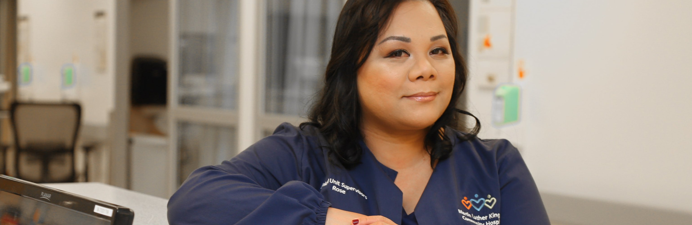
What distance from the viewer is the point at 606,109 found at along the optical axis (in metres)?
2.40

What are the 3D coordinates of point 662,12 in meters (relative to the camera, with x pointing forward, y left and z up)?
(2.26, -1.29, 0.41)

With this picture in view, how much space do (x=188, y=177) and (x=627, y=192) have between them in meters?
1.97

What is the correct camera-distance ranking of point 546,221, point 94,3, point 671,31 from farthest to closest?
1. point 94,3
2. point 671,31
3. point 546,221

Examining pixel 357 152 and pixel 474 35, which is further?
pixel 474 35

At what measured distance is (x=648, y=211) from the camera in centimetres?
231

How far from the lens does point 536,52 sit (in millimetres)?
2572

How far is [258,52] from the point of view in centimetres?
388

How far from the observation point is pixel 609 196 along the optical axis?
2430mm

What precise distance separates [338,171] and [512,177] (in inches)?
14.3

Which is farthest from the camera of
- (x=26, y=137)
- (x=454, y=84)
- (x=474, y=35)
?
(x=26, y=137)

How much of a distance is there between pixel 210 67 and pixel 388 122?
3.33 m

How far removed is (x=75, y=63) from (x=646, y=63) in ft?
15.4

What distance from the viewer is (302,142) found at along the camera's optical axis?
1.23 m

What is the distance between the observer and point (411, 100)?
1114 mm

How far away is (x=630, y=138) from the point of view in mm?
2348

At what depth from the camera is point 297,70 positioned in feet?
12.5

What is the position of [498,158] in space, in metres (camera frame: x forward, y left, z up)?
(1.19, -0.33, -0.10)

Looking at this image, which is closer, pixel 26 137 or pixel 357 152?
pixel 357 152

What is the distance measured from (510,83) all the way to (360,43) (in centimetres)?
167

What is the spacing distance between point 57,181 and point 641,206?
3.51m

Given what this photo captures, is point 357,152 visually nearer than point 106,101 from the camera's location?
Yes

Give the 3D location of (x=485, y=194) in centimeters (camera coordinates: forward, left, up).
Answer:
(113, -29, -17)
